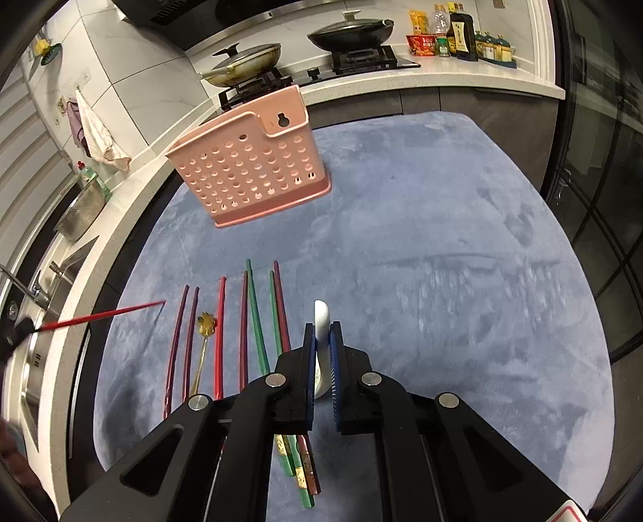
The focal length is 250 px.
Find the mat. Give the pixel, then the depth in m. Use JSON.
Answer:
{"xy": [442, 261], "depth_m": 0.225}

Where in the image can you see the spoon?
[321, 321]

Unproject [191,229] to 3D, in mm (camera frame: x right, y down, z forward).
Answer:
(-233, -72, 391)

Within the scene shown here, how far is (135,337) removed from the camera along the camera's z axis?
28.7cm

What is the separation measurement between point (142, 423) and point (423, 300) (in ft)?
1.165

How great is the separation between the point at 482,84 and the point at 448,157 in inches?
18.72

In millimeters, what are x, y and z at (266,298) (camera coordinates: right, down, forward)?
(-61, 30, 259)

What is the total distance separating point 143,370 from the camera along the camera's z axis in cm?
24.9

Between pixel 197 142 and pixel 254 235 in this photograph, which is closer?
pixel 197 142

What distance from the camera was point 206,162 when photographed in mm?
264

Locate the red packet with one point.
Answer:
(420, 43)

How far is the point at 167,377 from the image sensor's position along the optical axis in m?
0.233

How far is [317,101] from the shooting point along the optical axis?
1.859 ft

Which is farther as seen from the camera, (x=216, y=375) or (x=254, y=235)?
(x=254, y=235)

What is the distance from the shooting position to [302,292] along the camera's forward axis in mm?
251

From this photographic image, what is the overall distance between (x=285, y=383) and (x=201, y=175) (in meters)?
0.301

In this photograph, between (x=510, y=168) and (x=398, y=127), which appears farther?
(x=398, y=127)

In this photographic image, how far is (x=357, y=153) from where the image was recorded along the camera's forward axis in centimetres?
37.2

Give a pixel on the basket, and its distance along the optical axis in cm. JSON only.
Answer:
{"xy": [249, 160], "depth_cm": 27.2}

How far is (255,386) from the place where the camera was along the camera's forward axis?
0.070 metres

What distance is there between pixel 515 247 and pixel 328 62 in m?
1.147

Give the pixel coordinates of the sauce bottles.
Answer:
(458, 34)
